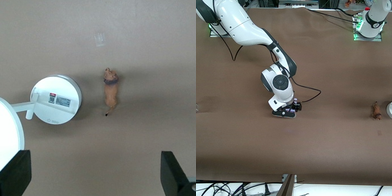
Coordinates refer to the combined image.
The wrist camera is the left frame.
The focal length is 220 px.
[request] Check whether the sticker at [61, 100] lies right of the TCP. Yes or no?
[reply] no
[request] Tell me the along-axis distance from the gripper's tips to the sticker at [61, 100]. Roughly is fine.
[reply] 36 centimetres
